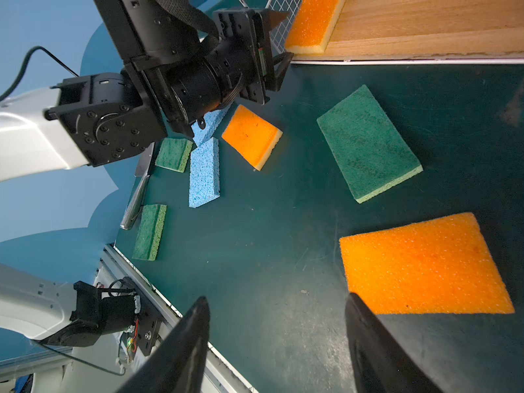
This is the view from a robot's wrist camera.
**Project the fingertip-to-orange sponge at [420, 268] vector onto the approach axis: how long is it? [inches] Round it. Say it as you would aloud.**
three inches

**If I want the fingers aimed exactly at the green sponge at [376, 161], how do I shift them without going forward? [inches] Round it. Say it as you would aloud.**
four inches right, zero inches up

**distance from fingertips to the blue sponge at [204, 157]? [inches] Round it. Say it as you would aloud.**
sixteen inches

**If you want to line up with the orange sponge at [420, 268], is it a left or a right move?**
right

**From the fingertips, how far forward (along the gripper axis) is the green sponge at [376, 161]? [inches] Round it. Say it as you would aloud.**
six inches

